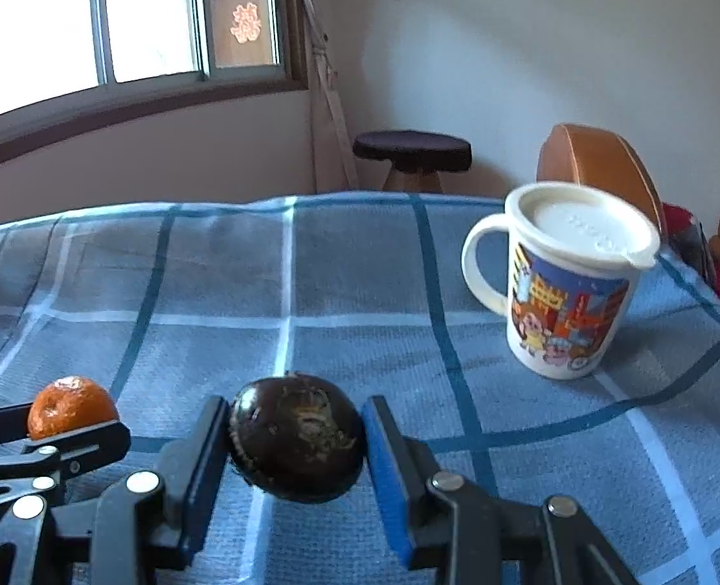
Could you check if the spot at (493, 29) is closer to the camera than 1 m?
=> No
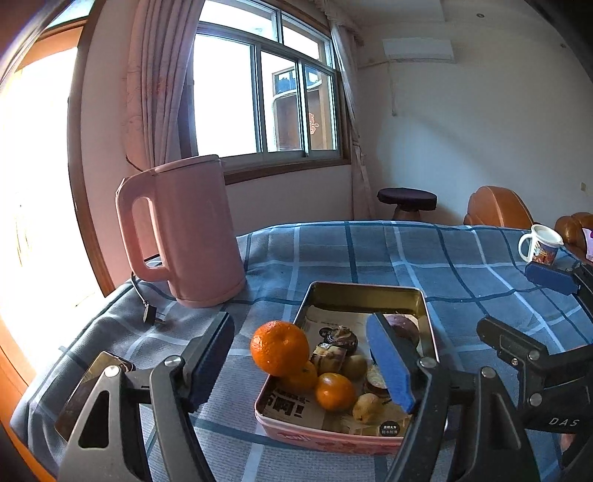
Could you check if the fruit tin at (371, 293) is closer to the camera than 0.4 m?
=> Yes
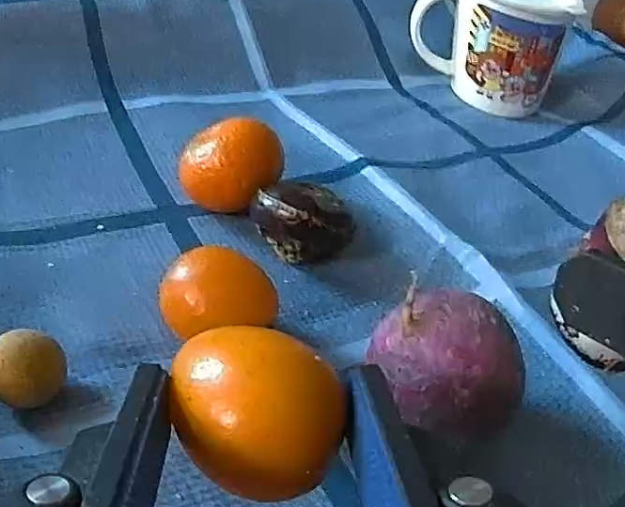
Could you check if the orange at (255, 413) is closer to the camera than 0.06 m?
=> No
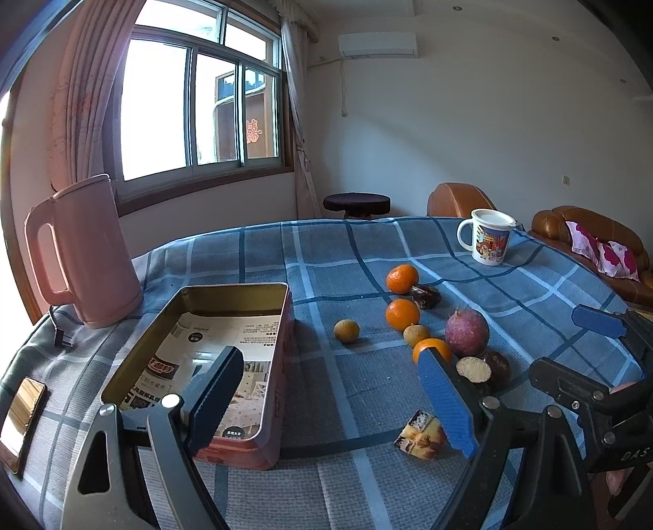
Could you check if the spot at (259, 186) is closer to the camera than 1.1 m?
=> No
